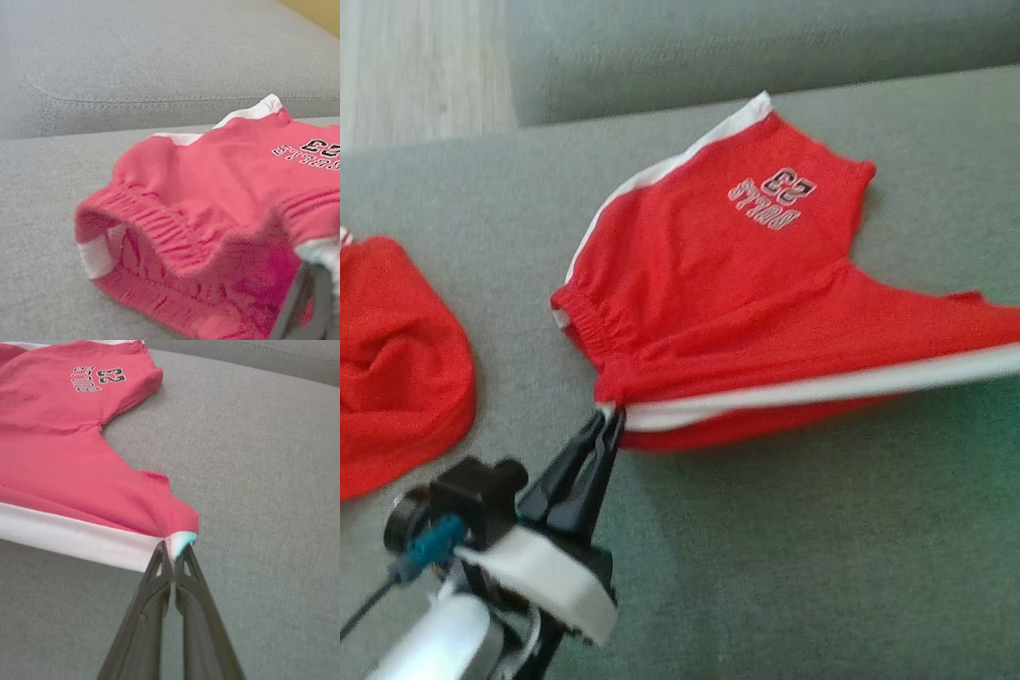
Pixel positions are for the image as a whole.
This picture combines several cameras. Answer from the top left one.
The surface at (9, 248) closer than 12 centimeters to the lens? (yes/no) no
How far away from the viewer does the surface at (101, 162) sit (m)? 0.354 meters
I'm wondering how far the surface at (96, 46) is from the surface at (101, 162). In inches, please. 12.8 inches
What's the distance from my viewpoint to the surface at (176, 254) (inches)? 7.3 inches
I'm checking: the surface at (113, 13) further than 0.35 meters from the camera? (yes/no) yes
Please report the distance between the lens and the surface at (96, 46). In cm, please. 64.3 centimeters
